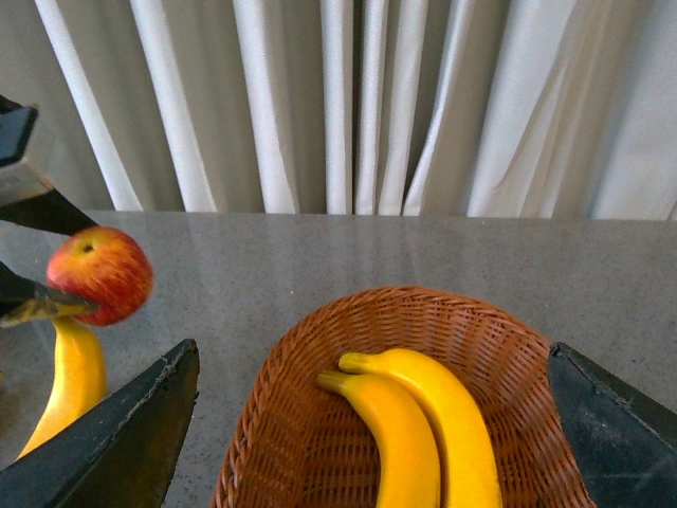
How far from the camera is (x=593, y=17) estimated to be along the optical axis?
1.553ft

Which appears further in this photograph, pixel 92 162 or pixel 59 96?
pixel 92 162

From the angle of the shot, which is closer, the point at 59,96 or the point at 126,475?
the point at 126,475

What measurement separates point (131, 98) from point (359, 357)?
52.4 cm

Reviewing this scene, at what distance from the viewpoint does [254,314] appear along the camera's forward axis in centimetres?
46.7

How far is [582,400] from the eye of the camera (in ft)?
0.283

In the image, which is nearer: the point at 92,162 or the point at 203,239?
the point at 203,239

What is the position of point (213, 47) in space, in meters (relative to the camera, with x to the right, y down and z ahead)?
(-0.170, -0.286, 0.565)

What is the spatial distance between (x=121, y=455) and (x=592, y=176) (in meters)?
0.696

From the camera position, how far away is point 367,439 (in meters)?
0.319

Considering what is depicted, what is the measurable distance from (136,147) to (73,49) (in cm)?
15.1

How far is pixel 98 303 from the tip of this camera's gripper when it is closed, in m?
0.197

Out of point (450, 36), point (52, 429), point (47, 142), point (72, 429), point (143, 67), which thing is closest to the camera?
point (72, 429)

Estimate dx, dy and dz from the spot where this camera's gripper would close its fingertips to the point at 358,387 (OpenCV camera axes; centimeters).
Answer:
(0.7, 7.6, 22.1)

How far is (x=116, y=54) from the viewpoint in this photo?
1.910 ft

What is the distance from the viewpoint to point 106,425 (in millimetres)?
69

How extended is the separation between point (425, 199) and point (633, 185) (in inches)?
11.31

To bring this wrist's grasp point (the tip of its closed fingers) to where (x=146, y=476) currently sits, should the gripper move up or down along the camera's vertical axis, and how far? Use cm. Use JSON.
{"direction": "down", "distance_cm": 1.8}

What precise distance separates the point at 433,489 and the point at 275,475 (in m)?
0.102

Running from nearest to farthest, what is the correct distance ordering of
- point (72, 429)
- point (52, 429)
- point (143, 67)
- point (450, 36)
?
point (72, 429)
point (52, 429)
point (450, 36)
point (143, 67)

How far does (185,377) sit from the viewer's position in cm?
9.0

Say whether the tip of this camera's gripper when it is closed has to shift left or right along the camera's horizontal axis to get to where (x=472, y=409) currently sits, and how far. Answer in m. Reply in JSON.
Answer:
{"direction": "right", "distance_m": 0.086}

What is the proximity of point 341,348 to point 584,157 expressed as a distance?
1.534ft

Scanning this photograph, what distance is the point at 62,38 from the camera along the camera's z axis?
1.751ft

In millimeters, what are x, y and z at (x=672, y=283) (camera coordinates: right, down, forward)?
(399, 29, 499)

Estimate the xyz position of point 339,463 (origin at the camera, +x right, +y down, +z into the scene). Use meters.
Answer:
(0.000, 0.148, 0.304)

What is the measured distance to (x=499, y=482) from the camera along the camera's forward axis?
0.964ft
